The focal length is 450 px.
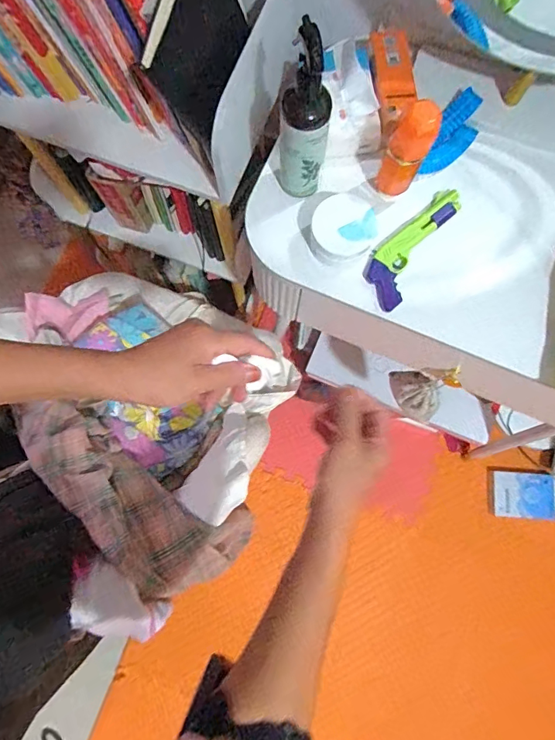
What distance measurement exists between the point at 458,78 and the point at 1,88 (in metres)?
0.65

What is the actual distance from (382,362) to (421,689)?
85.3 centimetres

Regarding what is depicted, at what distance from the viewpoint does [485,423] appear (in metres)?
1.08

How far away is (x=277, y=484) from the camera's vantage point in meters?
1.26

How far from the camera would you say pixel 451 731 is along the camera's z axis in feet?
3.77

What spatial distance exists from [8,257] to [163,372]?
1343 millimetres

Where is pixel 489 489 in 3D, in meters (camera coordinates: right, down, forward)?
(0.575, 0.325, 1.234)

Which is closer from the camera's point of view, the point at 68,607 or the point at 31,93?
the point at 68,607

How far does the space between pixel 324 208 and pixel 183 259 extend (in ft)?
1.72

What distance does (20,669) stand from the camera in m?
0.53

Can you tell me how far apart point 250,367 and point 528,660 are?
50.39 inches

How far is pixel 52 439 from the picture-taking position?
0.64 meters

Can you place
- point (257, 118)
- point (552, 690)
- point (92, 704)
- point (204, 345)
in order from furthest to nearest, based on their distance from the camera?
1. point (552, 690)
2. point (92, 704)
3. point (257, 118)
4. point (204, 345)

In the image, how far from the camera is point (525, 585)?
1.21 metres

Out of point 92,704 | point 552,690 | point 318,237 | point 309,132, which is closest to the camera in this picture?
point 309,132

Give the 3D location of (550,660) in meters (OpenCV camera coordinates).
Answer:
(0.705, 0.750, 1.174)

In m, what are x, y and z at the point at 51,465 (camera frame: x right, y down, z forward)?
(-0.312, 0.132, 0.627)

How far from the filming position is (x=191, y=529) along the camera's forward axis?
61.4cm

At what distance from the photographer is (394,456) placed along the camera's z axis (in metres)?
1.27

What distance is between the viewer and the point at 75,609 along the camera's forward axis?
0.56m

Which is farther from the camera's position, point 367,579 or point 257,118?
point 367,579

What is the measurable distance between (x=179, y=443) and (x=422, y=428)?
749mm

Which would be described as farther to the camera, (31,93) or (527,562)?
(527,562)
